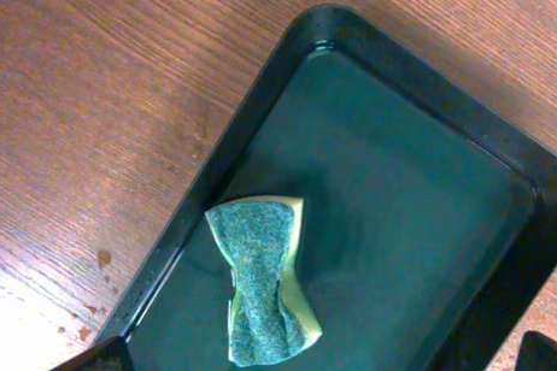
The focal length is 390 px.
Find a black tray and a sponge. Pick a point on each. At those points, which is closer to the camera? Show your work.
Black tray: pixel (459, 241), depth ≈ 24.9 cm
Sponge: pixel (264, 281), depth ≈ 21.6 cm
Compare the depths: 21.6 < 24.9
Answer: sponge
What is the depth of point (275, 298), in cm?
21.7
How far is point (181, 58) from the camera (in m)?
0.23
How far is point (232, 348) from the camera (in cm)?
22.1
